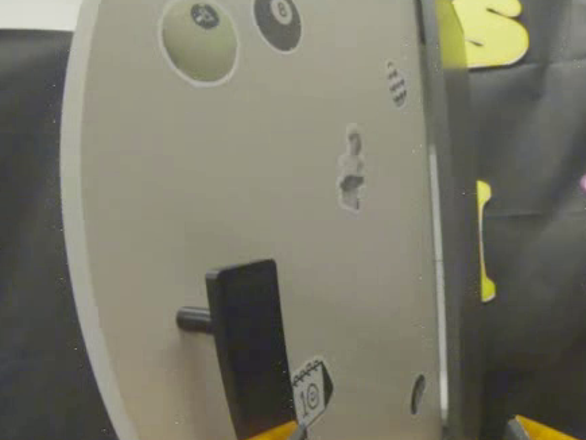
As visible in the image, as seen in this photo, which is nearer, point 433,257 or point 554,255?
point 433,257

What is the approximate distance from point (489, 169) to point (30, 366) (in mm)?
1392

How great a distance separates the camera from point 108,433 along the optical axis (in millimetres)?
1186

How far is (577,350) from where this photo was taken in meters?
0.833

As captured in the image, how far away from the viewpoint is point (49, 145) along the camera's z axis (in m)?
1.148

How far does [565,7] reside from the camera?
81.3cm

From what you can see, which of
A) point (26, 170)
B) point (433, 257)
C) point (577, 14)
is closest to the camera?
point (433, 257)

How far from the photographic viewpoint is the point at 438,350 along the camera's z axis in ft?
1.457

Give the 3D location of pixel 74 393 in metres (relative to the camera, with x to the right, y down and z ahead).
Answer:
(-0.705, 0.562, 1.143)

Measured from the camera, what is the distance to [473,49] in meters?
0.946

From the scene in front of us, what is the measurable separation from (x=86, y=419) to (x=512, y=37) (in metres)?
1.702

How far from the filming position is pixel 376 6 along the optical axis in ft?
1.149

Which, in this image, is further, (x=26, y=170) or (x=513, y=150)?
(x=26, y=170)

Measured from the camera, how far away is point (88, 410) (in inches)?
45.64

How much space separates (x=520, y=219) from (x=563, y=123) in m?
0.279

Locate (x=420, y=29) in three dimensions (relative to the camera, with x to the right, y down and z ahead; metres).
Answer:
(0.128, -0.250, 0.439)

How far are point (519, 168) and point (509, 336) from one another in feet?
1.518

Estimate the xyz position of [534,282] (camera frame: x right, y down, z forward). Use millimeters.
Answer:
(546, 157, 890)

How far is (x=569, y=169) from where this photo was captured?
840 mm

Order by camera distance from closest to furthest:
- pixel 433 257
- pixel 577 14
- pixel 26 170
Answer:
1. pixel 433 257
2. pixel 577 14
3. pixel 26 170

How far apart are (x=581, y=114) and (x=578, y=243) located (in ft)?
1.133

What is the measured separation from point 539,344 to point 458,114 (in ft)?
2.396
